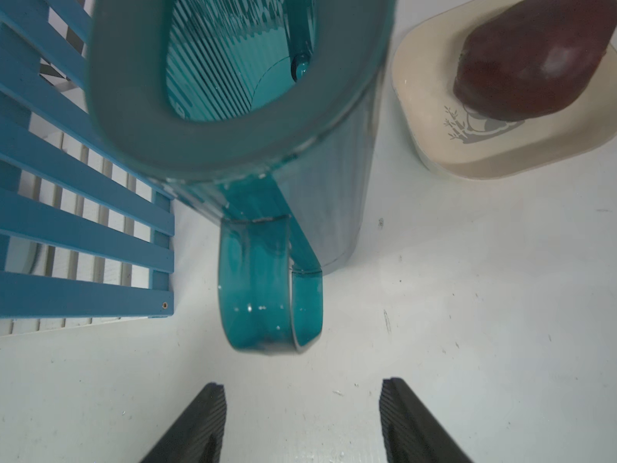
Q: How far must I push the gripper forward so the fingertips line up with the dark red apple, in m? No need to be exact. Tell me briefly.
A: Roughly 0.15 m ahead of the tips.
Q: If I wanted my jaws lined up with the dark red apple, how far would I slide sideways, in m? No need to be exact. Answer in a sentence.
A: My estimate is 0.17 m to the right.
